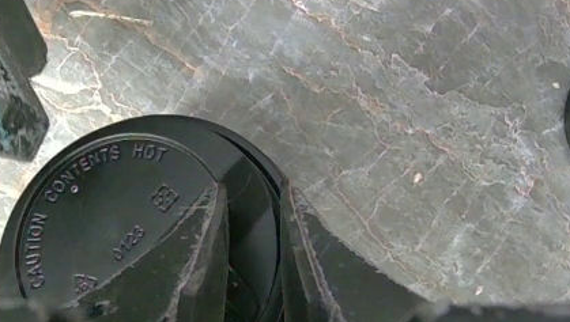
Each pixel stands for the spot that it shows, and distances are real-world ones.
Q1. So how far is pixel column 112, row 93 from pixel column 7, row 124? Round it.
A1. 12 cm

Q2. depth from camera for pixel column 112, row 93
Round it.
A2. 25 cm

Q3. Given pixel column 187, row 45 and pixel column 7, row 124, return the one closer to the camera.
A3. Pixel column 7, row 124

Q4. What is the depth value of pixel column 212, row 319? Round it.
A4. 10 cm

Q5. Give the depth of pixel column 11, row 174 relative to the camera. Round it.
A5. 26 cm

